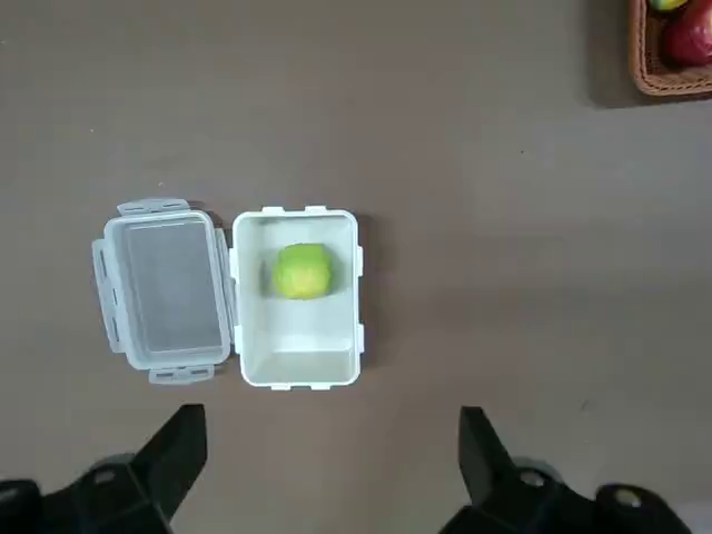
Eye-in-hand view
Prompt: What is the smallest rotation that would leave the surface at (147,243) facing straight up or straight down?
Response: Roughly 1 deg.

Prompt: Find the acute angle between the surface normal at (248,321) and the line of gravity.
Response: Roughly 82 deg.

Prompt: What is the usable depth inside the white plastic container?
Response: Roughly 10.1 centimetres.

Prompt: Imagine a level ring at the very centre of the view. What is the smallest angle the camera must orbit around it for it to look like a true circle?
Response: Roughly 8 deg.

